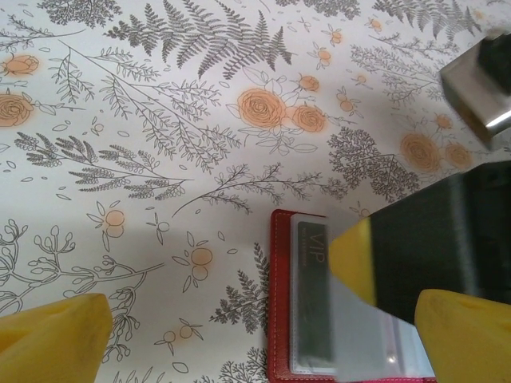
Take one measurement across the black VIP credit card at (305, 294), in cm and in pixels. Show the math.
True size ~ 2.3 cm
Opposite edges: (293, 295), (329, 293)
Size in the image = sqrt((329 - 293)**2 + (295 - 293)**2) = 36 px
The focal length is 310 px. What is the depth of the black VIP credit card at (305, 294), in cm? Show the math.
Distance = focal length * true size / size in the image = 310 * 2.3 / 36 = 19.8 cm
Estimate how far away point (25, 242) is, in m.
0.173
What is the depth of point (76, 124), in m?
0.209
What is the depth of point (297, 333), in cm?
17.8
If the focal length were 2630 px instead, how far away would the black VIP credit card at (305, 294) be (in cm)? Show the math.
Distance = focal length * true size / size in the image = 2630 * 2.3 / 36 = 168.0 cm
